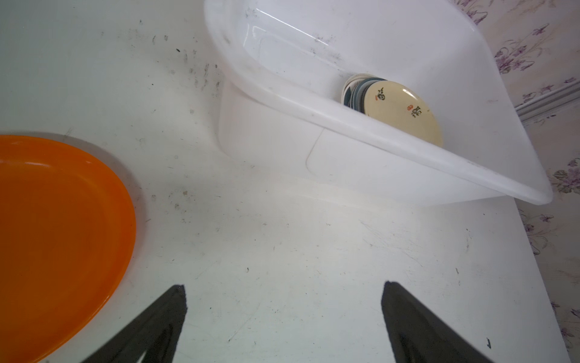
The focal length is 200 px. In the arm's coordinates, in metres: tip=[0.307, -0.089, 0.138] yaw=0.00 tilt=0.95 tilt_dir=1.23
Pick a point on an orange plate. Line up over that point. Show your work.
Orange plate: pixel (67, 213)
Where the gripper would land: (233, 282)
Gap right in the image ≈ -0.135 m
Gap up in the image ≈ 0.049 m
Image right, in the arm's axes = (cos(yaw), sin(yaw)) = (cos(0.00), sin(0.00)) = (1.000, 0.000)
Image up, in the arm's axes = (-sin(yaw), cos(yaw)) = (0.000, 1.000)
Move = gap right · image right + gap up · image up = -0.135 · (1.000, 0.000) + 0.049 · (0.000, 1.000) = (-0.135, 0.049) m
New position = tip + move = (0.307, -0.089) + (-0.135, 0.049) = (0.172, -0.040) m
Distance to move = √((-0.135)² + 0.049²) = 0.144 m
Lined up already (within 0.02 m)? 0.144 ≥ 0.02, so no
